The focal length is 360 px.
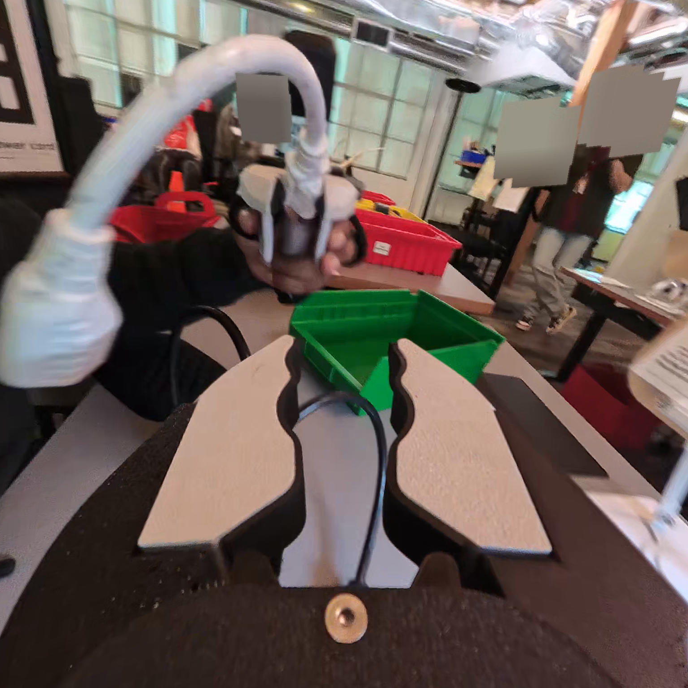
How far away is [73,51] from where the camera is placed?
514.0cm

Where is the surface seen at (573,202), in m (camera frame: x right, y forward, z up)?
(1.785, 2.864, 1.075)

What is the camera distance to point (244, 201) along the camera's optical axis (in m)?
0.23

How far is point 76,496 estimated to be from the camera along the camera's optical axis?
312mm

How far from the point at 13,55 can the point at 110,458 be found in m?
0.61

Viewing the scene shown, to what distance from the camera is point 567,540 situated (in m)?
0.06

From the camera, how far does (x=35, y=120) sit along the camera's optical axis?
59.7 centimetres

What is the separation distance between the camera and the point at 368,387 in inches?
18.18

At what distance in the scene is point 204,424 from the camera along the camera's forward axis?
0.286 feet

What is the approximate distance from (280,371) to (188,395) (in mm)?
356

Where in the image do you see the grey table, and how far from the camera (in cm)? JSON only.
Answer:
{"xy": [57, 470], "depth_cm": 33.1}

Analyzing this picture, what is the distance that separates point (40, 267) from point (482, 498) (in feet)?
0.41

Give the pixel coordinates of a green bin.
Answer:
(388, 340)

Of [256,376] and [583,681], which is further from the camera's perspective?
[256,376]

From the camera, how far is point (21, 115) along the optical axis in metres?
0.58

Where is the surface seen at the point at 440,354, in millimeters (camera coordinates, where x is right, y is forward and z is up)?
(136, 506, -18)

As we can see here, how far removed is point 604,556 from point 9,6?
0.85 metres

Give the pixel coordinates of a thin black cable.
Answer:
(381, 470)
